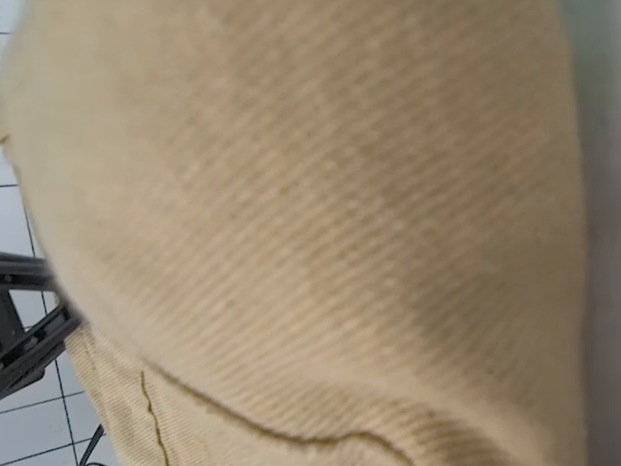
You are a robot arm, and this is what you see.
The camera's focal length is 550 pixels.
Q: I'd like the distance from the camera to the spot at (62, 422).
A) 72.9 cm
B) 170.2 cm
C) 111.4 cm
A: A
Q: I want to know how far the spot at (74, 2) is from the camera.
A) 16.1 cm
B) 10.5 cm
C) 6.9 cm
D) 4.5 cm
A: C
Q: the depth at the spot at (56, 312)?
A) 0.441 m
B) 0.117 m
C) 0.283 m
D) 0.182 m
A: C
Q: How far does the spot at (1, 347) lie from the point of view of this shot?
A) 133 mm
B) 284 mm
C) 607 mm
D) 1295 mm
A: B
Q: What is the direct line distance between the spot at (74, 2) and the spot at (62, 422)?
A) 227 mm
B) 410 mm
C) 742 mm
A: C
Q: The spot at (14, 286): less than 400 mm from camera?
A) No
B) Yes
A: B
